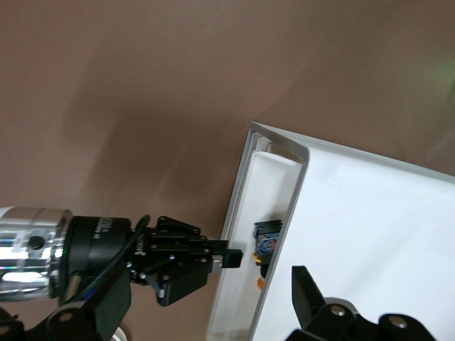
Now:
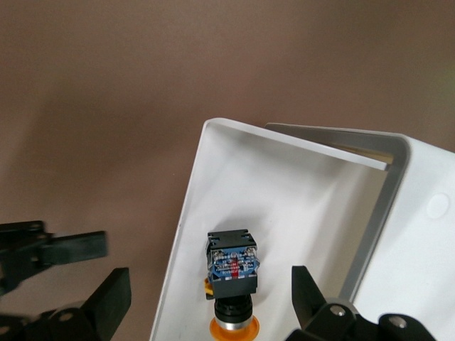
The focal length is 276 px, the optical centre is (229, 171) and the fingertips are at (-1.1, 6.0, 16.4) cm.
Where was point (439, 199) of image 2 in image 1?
[332, 187]
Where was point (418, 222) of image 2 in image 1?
[318, 203]
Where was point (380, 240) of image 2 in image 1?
[293, 216]
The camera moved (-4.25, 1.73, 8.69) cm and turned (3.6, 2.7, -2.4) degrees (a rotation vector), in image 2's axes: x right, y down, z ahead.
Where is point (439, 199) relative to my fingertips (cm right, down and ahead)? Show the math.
Match in image 1: (332, 187)
Lens distortion: small
Without the rotation = (332, 187) rotated by (-3.6, -2.7, 2.4) degrees = (317, 208)
Parallax in x = 317 − 439 = -122 px
Pixels from centre = 317 − 229 = 88 px
Depth = (focal length × move right − pixels from centre × move ahead) ÷ parallax = (276 × (-4.25) − 88 × 8.69) ÷ (-122) = (-1173 − 764.72) ÷ (-122) = -1937.72 ÷ (-122) = 15.9 cm
Right of the camera ≈ 12.3 cm
Down from the camera ≈ 1.6 cm
From the fingertips = (right, down, depth) − fingertips = (12.3, 1.6, 15.9) − (-1.1, 6.0, 16.4) = (13.4, -4.4, -0.5) cm
Between the fingers? no
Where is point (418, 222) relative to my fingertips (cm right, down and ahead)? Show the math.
Match in image 1: (318, 203)
Lens distortion: small
Without the rotation = (318, 203) rotated by (-3.6, -2.7, 2.4) degrees = (303, 224)
Parallax in x = 303 − 418 = -115 px
Pixels from centre = 303 − 229 = 74 px
Depth = (focal length × move right − pixels from centre × move ahead) ÷ parallax = (276 × (-4.25) − 74 × 8.69) ÷ (-115) = (-1173 − 643.06) ÷ (-115) = -1816.06 ÷ (-115) = 15.8 cm
Right of the camera = (x − centre x) × depth ÷ focal length = (418 − 229) × 15.8 ÷ 276 = 10.8 cm
Down from the camera = (y − centre y) × depth ÷ focal length = (222 − 171) × 15.8 ÷ 276 = 2.9 cm
From the fingertips = (right, down, depth) − fingertips = (10.8, 2.9, 15.8) − (-1.1, 6.0, 16.4) = (11.9, -3.1, -0.6) cm
Between the fingers? no
